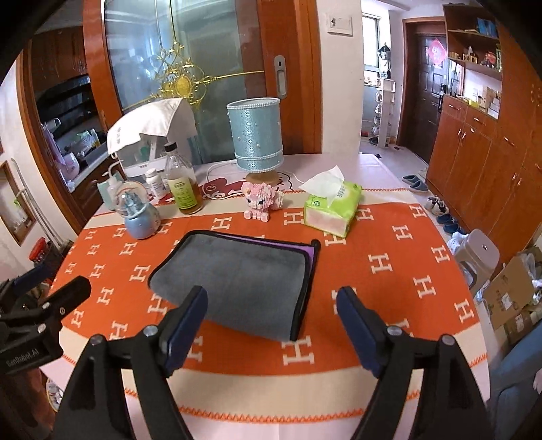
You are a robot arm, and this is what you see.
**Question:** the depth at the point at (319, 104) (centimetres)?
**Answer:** 61

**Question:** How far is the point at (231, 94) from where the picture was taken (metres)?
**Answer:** 0.62

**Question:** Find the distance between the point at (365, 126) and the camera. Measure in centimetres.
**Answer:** 269

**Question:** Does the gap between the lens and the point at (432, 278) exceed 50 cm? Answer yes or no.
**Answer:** no

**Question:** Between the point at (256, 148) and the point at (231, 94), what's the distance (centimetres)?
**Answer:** 34

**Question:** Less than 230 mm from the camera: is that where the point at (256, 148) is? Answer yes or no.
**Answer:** no

